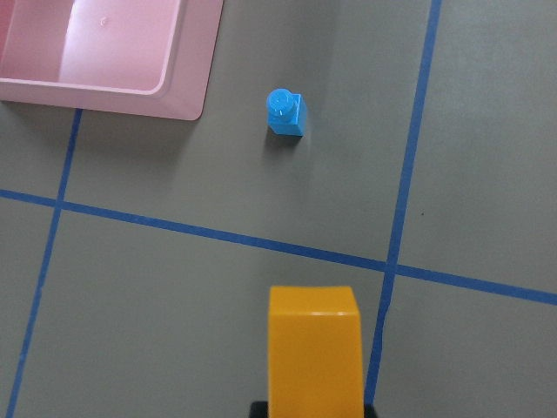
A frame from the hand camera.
The picture puts the surface at (x=519, y=158) at a depth of 377 millimeters.
Measured in 3D, the distance from the surface at (x=72, y=160) to the surface at (x=310, y=236) is 305 millimeters.
The 3D distance between the surface at (x=519, y=158) and the surface at (x=168, y=28) comes to 407 millimeters.
As for the surface at (x=168, y=28) and the surface at (x=220, y=389), the farther away is the surface at (x=168, y=28).
Of the surface at (x=310, y=236) and the surface at (x=72, y=160), the more remote from the camera is the surface at (x=72, y=160).
The distance between the camera and the surface at (x=16, y=29) comes out to 532 millimeters.
By my estimate, the surface at (x=235, y=129) is 445 millimeters from the camera.
Measured point to point, the surface at (x=235, y=129) and the surface at (x=16, y=29) are 348 millimeters apart.
